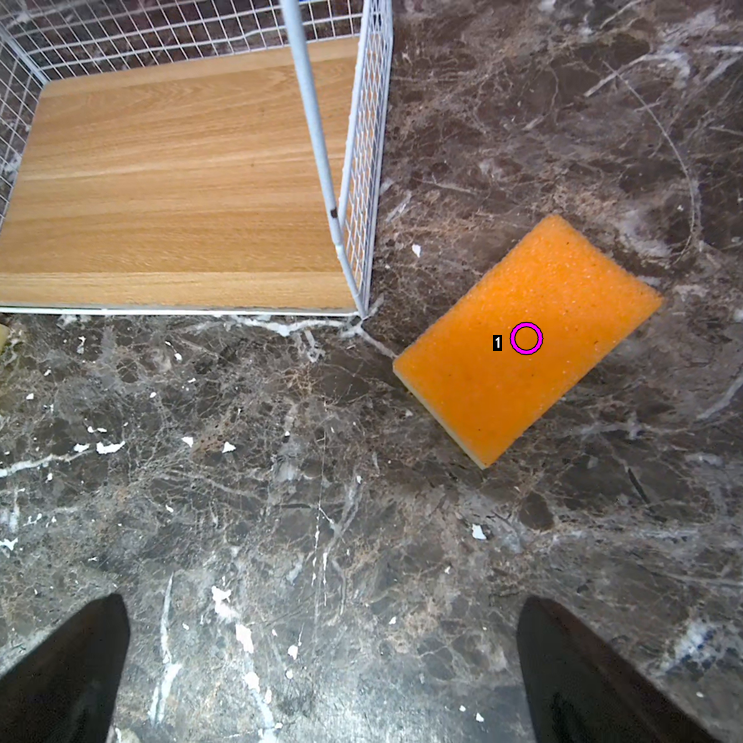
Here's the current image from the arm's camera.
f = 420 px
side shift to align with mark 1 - 11cm right
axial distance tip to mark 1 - 14cm
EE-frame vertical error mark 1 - 1cm up
